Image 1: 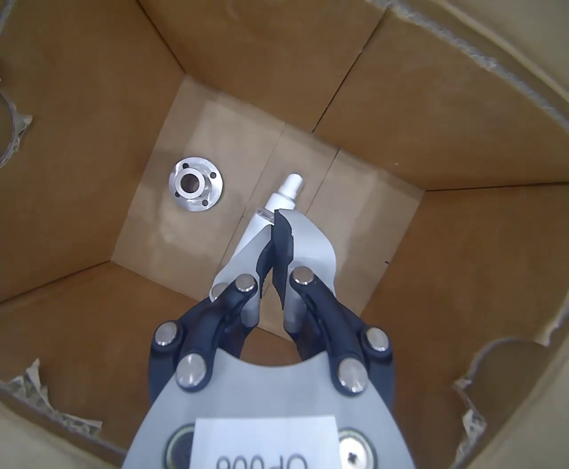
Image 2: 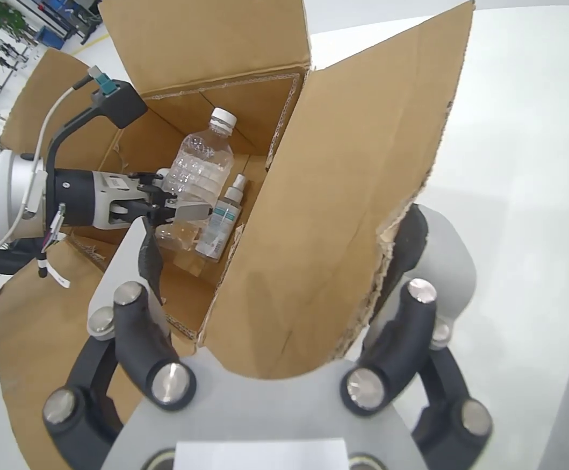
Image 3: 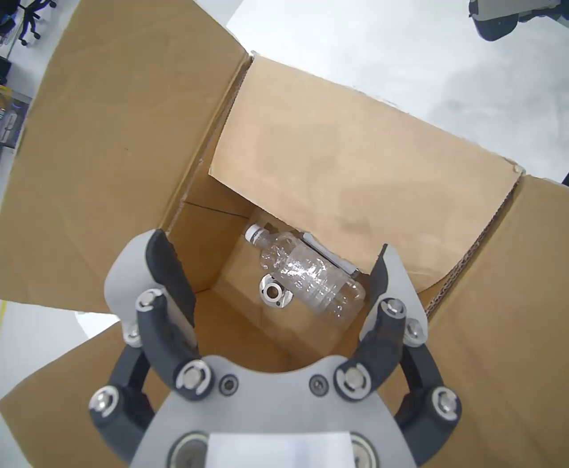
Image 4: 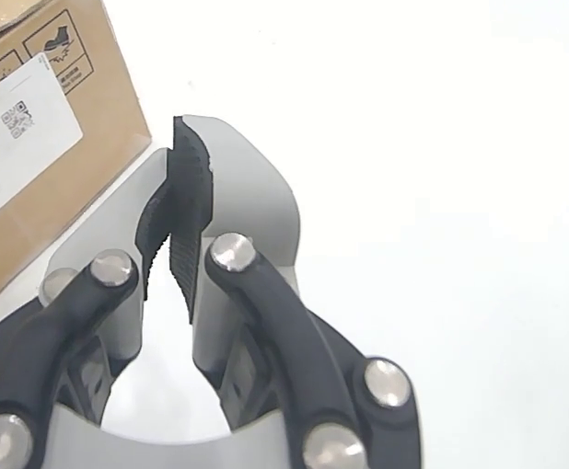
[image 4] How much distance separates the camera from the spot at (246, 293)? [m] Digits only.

0.083

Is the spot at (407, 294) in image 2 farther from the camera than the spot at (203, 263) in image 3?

no

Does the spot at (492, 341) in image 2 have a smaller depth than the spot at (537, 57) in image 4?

yes

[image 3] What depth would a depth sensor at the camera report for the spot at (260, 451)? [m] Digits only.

0.046

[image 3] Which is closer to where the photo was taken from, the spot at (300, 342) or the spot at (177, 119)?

spot at (177, 119)

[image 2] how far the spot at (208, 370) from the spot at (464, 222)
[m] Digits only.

0.287

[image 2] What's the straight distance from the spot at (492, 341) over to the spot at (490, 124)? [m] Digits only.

0.221

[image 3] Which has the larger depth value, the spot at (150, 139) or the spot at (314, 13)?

spot at (314, 13)

